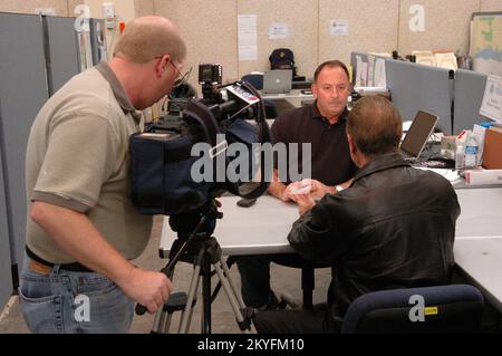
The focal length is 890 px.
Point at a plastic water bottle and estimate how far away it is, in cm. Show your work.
Pixel: (471, 152)
Edges: (471, 167), (472, 133)
Span in pixels = sqrt((472 - 471)^2 + (167 - 133)^2) = 34 px
Real span ≈ 16.1 cm
Depth = focal length * real span / span in pixels = 890 * 16.1 / 34 = 421.4 cm
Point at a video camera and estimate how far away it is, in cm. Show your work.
Pixel: (202, 150)
Edges: (134, 204), (262, 102)
Span in pixels = sqrt((262 - 134)^2 + (204 - 102)^2) = 164 px
Real span ≈ 49.3 cm
Depth = focal length * real span / span in pixels = 890 * 49.3 / 164 = 267.5 cm
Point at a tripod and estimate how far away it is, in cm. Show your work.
Pixel: (201, 269)
Edges: (201, 332), (204, 205)
Span in pixels = sqrt((204 - 201)^2 + (332 - 205)^2) = 127 px
Real span ≈ 41.3 cm
Depth = focal length * real span / span in pixels = 890 * 41.3 / 127 = 289.4 cm
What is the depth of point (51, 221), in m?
2.550
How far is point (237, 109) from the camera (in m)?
2.822
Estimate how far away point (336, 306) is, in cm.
314.6
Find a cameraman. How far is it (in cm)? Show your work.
Pixel: (94, 190)
Edges: (67, 330), (127, 25)
Span in pixels = sqrt((127 - 67)^2 + (330 - 25)^2) = 311 px
Real span ≈ 93.9 cm
Depth = focal length * real span / span in pixels = 890 * 93.9 / 311 = 268.7 cm
